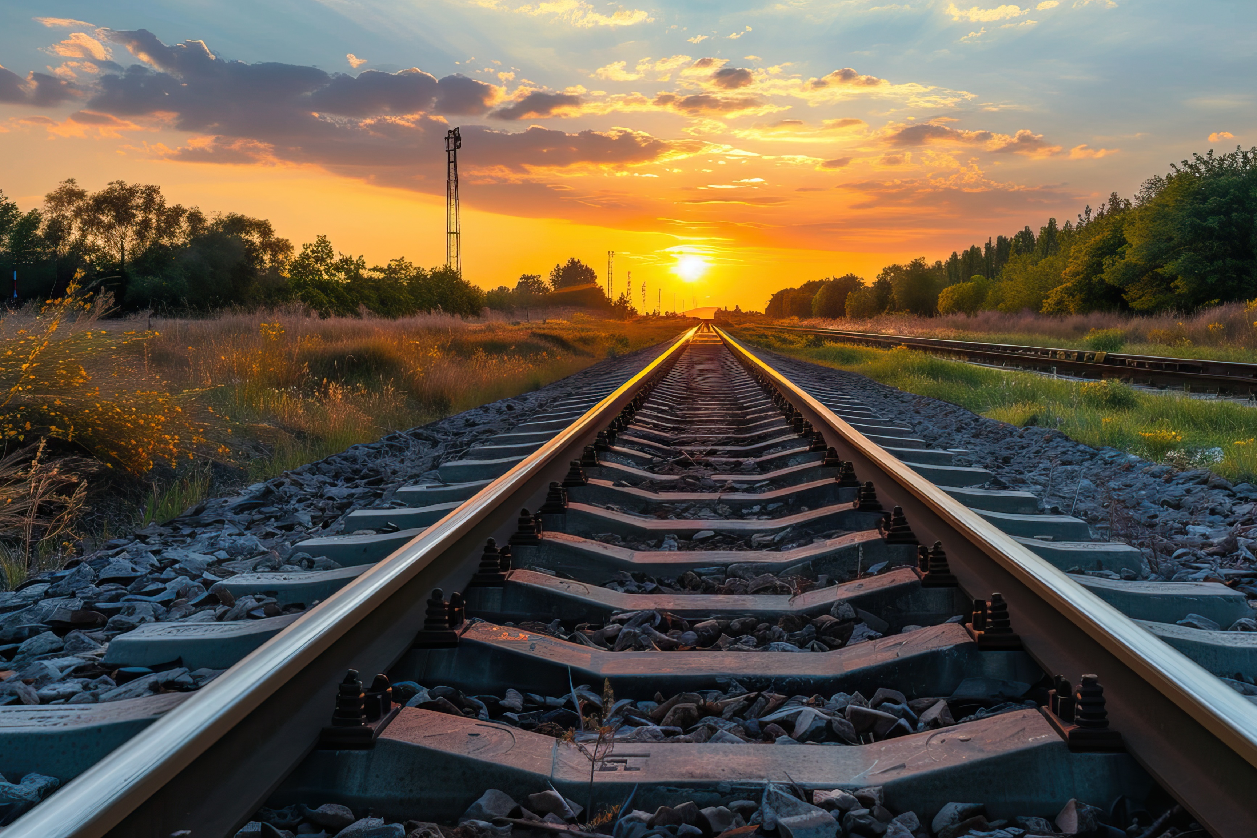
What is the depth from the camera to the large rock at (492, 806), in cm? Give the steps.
Edges: (461, 820), (495, 789)
Real size across the view: about 9.5 cm
Size in pixels = sqrt((495 - 461)^2 + (820 - 789)^2) = 46 px
Focal length: about 890 px
Depth = focal length * real size / size in pixels = 890 * 9.5 / 46 = 183.8 cm
